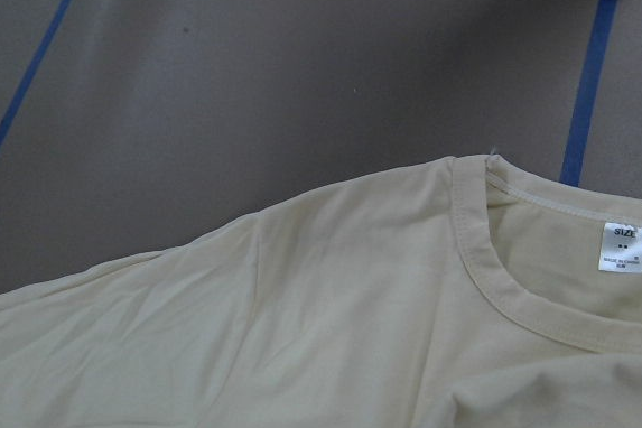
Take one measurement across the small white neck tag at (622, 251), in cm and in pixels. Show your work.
True size ≈ 2.5 cm
Endpoints: (620, 271), (626, 225)
Size in pixels = √((626 - 620)² + (271 - 225)²) = 46 px
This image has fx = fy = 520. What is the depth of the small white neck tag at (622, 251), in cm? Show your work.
Depth = focal length · true size / size in pixels = 520 · 2.5 / 46 = 28.3 cm
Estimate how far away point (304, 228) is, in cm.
31.0
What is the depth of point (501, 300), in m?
0.27
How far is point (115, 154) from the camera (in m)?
0.36
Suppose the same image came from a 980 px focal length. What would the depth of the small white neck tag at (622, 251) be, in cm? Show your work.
Depth = focal length · true size / size in pixels = 980 · 2.5 / 46 = 53.3 cm
